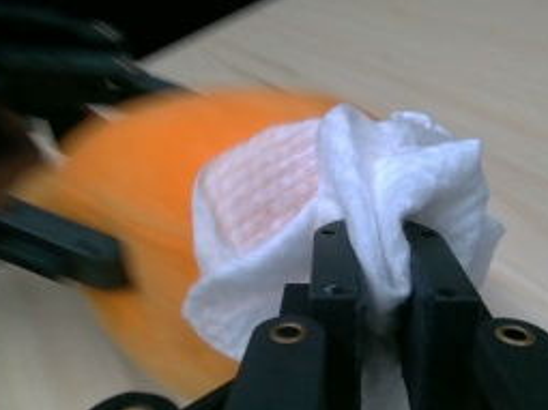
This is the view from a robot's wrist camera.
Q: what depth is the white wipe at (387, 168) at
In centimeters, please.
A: About 9.8 cm.
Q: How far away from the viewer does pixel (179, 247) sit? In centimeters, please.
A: About 11.3 cm.
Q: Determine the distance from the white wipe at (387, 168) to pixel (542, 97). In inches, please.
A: About 9.4 in.
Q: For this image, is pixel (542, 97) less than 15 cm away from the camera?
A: No.
